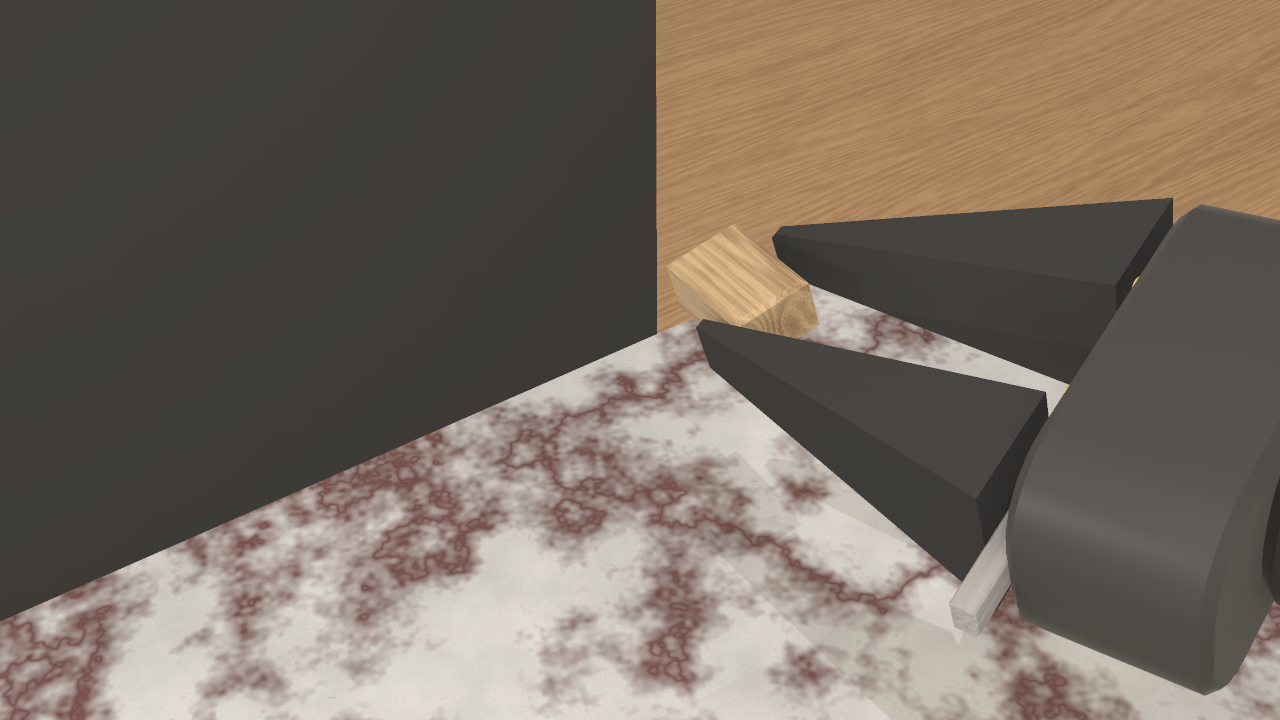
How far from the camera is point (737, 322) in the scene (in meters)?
0.35

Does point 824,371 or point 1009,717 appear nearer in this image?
point 824,371

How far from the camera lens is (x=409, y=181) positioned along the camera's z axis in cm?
86.9

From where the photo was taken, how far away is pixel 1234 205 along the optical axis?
2168 millimetres

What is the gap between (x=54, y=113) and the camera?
0.72m

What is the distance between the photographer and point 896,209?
2169 mm

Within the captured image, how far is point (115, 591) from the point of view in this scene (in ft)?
1.93

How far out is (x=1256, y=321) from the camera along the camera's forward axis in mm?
276

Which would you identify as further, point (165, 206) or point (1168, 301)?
point (165, 206)

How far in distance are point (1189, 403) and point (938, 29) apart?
2496 mm

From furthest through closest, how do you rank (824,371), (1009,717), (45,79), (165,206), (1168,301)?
(165,206) → (45,79) → (1009,717) → (824,371) → (1168,301)

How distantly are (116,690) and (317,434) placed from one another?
0.40m

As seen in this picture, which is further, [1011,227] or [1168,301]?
[1011,227]

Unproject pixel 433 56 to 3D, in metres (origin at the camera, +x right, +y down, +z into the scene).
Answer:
(-0.124, -0.182, 0.830)

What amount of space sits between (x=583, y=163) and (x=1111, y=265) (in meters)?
0.66

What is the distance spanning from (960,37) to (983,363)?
205.5 cm

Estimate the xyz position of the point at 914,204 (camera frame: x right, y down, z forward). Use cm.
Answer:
(43.3, -24.5, 218.0)

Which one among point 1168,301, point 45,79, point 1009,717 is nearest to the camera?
point 1168,301

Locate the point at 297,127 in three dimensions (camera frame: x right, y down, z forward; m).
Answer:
(-0.199, -0.135, 0.803)

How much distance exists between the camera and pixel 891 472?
30.2 centimetres

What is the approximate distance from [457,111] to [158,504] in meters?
0.32

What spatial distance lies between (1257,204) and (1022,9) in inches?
28.38

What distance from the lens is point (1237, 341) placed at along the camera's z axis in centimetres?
27.4
